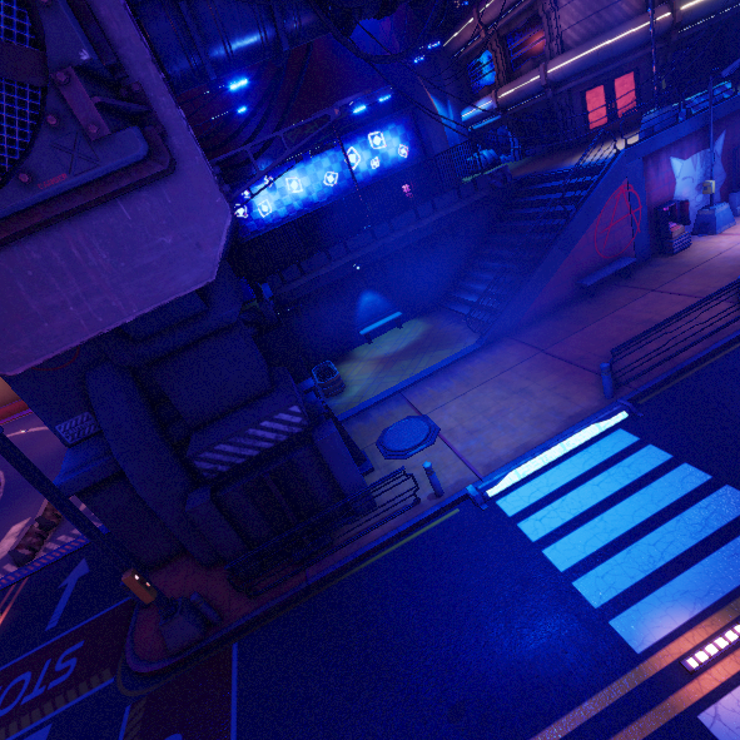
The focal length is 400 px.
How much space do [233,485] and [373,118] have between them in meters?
24.0

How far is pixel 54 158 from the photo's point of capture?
4.36 m

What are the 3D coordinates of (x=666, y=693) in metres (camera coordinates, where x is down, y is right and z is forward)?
(4.68, 4.30, 5.69)

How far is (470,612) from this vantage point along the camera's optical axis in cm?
772

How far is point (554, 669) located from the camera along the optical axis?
644 centimetres

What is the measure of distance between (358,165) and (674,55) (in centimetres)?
1782

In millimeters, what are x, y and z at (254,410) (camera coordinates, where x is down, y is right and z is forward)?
(995, -2831, 9857)

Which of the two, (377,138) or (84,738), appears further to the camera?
(377,138)

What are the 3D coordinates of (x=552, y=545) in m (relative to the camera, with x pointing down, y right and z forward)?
(3.65, 3.80, 8.24)

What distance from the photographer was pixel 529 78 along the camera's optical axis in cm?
2405

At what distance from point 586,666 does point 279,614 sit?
21.2 ft

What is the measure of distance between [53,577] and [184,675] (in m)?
9.15

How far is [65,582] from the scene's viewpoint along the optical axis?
45.5 feet

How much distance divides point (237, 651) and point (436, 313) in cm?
1686

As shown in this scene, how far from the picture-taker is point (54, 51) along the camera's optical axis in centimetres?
411

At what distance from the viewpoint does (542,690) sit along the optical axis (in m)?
6.26

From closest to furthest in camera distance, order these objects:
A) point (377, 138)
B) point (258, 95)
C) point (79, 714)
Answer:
1. point (79, 714)
2. point (258, 95)
3. point (377, 138)

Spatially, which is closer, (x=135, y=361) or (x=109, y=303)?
(x=109, y=303)

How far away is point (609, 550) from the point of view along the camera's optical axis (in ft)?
25.3

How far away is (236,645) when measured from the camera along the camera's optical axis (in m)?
9.12

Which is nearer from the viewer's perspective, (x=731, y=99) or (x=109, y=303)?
(x=109, y=303)

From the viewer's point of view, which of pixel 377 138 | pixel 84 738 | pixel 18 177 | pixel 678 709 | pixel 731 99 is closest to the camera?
pixel 18 177

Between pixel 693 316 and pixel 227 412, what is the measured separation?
47.1 feet
